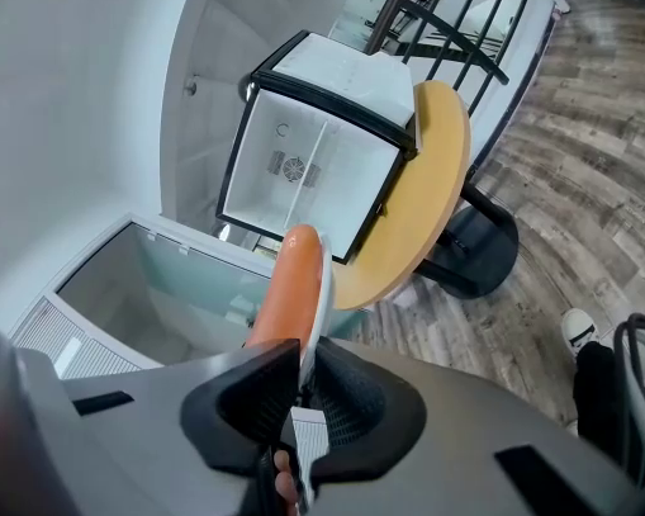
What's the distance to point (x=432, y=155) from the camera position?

From the viewpoint of this photo, point (x=432, y=155) is 40 cm away.

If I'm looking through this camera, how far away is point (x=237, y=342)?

From where the picture was taken, point (x=237, y=342) is about 227 cm away.

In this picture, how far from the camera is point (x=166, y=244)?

From the look of it, point (x=166, y=244) is 137 cm from the camera.

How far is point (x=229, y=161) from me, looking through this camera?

The camera is separated from point (x=229, y=161) by 46 cm.

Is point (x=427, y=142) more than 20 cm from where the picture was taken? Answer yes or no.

Yes

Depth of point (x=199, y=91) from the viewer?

From the viewpoint of this photo, point (x=199, y=91) is 176 cm away.

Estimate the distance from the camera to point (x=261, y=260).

Point (x=261, y=260) is at a depth of 155 cm.

